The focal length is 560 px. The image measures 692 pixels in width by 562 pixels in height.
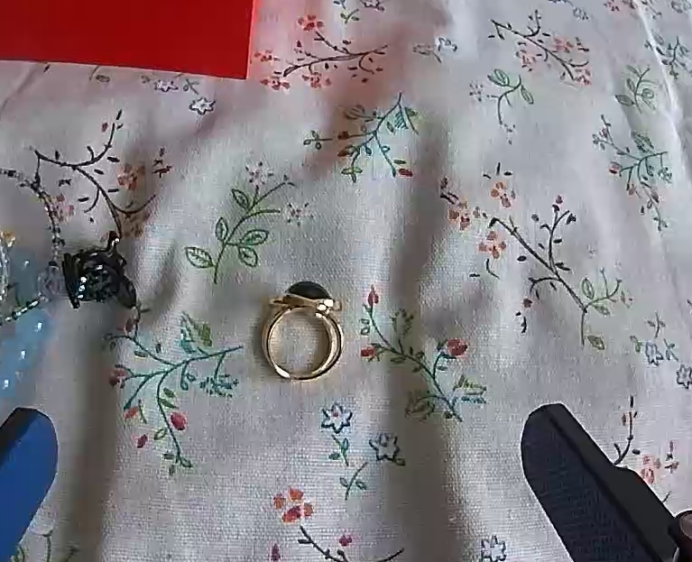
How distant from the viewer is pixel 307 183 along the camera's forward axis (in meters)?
0.19

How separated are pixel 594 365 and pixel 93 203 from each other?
0.601 feet

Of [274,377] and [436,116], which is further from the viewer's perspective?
[436,116]

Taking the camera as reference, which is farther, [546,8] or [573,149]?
[546,8]

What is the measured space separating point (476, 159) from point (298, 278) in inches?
3.20

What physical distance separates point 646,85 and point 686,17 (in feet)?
0.34

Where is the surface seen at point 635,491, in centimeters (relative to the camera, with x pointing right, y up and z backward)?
(4.8, -3.4, -7.7)

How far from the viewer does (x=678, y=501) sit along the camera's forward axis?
16.8 centimetres

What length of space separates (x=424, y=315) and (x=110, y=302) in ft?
0.34

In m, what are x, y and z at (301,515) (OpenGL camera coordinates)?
(-0.012, -0.068, -0.151)

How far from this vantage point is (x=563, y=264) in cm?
19.8

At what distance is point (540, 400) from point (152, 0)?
19.1 cm

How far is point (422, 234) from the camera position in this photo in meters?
0.19

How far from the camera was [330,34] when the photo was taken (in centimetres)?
23.0

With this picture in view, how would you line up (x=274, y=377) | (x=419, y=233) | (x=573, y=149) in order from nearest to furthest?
(x=274, y=377) < (x=419, y=233) < (x=573, y=149)

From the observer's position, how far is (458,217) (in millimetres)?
192

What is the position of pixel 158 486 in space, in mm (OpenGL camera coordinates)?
(-52, -59, -144)

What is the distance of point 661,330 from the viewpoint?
192mm

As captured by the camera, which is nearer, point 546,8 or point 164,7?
point 164,7

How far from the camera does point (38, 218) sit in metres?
0.17

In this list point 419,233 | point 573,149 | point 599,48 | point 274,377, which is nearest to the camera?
point 274,377

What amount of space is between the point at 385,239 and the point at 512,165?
0.06 meters

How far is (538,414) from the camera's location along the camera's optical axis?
10.5 cm
